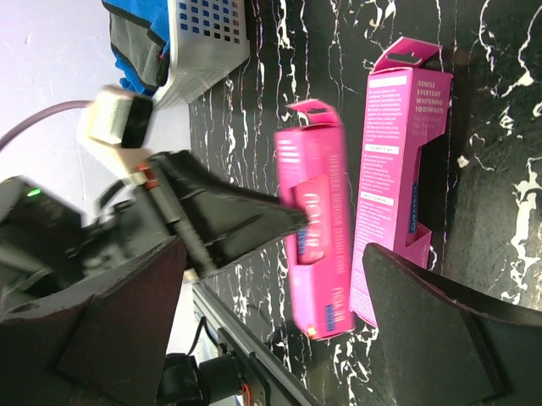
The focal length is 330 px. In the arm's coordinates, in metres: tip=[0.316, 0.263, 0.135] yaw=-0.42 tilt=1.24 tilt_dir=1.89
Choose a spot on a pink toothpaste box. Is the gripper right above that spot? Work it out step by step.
Pink toothpaste box: at (309, 150)
Going straight down, the gripper lands at: (445, 227)
Offset right in the picture: about -0.060 m
Offset up in the picture: about 0.050 m
Picture right, in the arm's axes = (cos(yaw), sin(yaw)) = (cos(-0.42), sin(-0.42)) = (0.913, -0.408)
Picture up, in the arm's axes = (-sin(yaw), cos(yaw)) = (0.408, 0.913)
Move = offset right * picture right + offset up * picture up = -0.060 * (0.913, -0.408) + 0.050 * (0.408, 0.913) = (-0.034, 0.070) m
Goal = tip + move = (0.316, 0.263) + (-0.034, 0.070) = (0.282, 0.333) m
Length of the move = sqrt((-0.034)^2 + 0.070^2) = 0.078 m
Lined up (within 0.02 m)? 0.078 >= 0.02, so no
